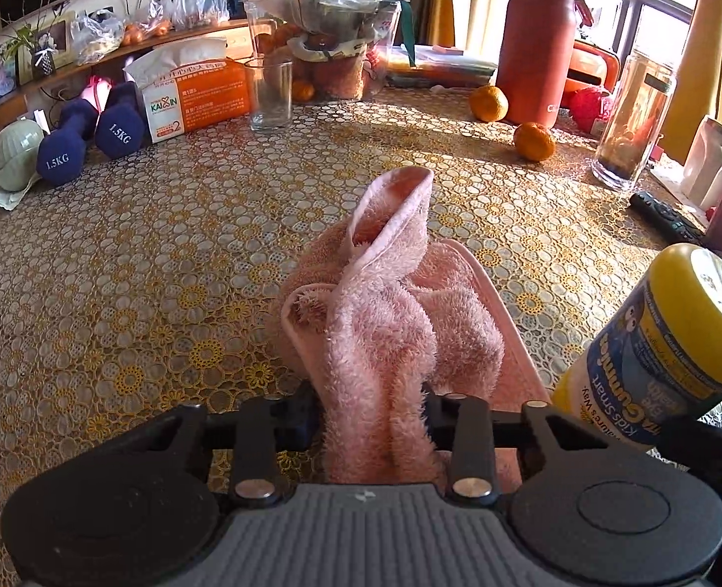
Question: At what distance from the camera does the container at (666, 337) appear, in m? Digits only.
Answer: 0.091

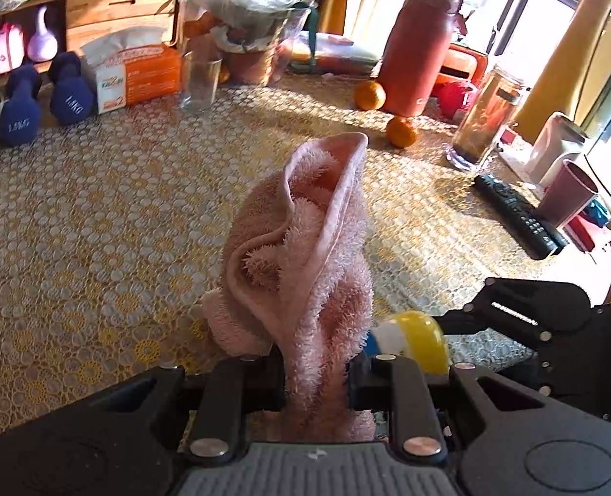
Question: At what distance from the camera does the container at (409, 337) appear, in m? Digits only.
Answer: 0.218

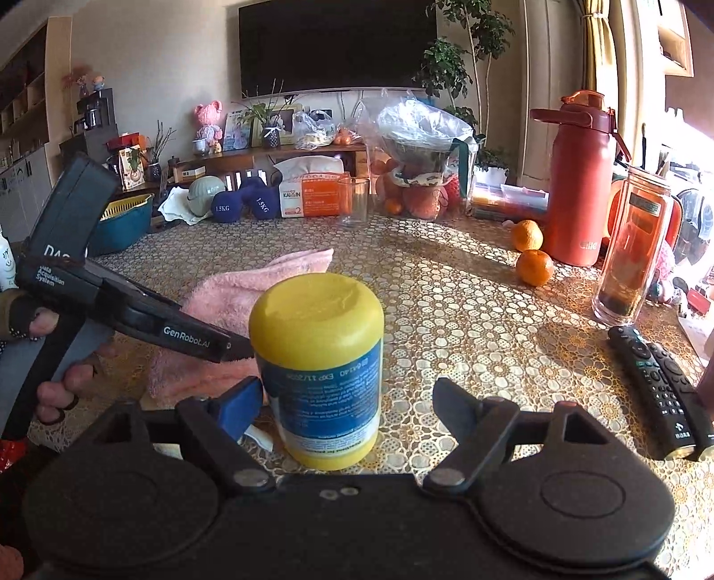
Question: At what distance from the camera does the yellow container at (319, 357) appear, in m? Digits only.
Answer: 0.130

